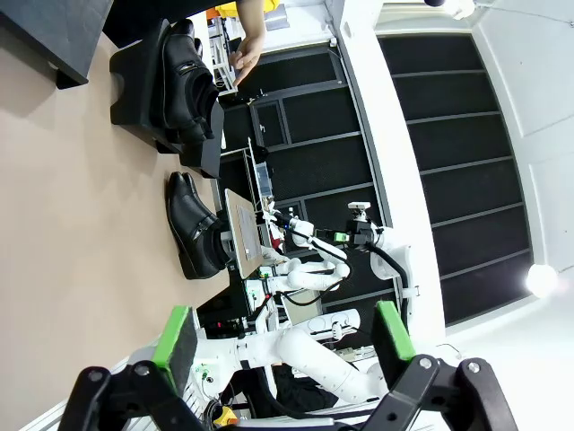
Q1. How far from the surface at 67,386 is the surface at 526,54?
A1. 564.1 centimetres

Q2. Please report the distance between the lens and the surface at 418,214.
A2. 459.7 centimetres

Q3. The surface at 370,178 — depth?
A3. 511.4 centimetres

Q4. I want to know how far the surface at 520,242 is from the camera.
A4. 449.9 centimetres

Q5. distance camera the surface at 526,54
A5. 341.7 centimetres

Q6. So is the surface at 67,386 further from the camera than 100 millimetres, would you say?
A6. yes

